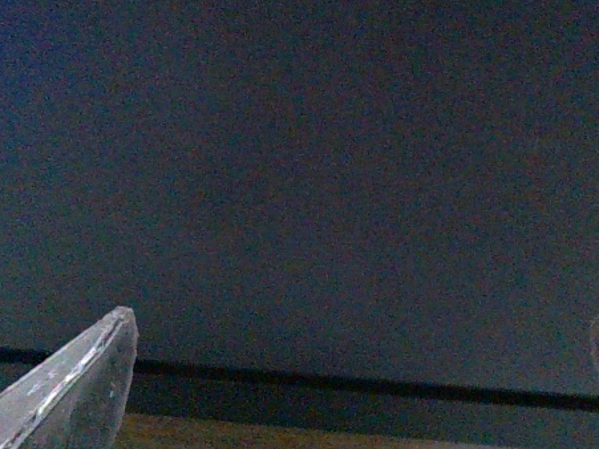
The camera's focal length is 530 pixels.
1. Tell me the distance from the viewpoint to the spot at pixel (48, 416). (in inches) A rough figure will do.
Around 3 in.
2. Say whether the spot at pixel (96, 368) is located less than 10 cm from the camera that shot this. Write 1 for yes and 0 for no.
1
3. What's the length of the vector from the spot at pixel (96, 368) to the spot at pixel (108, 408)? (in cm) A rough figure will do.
Around 1 cm.
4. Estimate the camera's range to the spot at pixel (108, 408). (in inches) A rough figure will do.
Around 4 in.
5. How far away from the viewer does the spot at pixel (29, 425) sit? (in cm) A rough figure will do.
Around 7 cm.
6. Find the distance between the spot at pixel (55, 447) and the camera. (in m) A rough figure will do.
Around 0.08 m.
